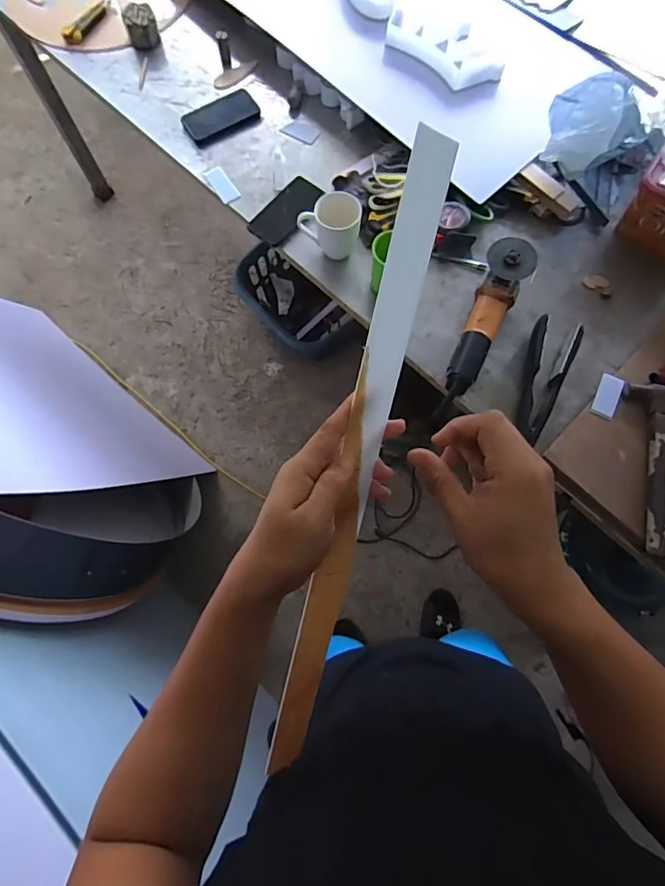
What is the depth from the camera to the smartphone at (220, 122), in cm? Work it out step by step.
Edge pixels: (186, 134), (255, 102)
Actual size across the line of sight ≈ 16.7 cm
Size in pixels = √((255 − 186)² + (134 − 102)²) = 76 px
Focal length ≈ 480 px
Depth = focal length × actual size ÷ size in pixels = 480 × 16.7 ÷ 76 = 105.5 cm
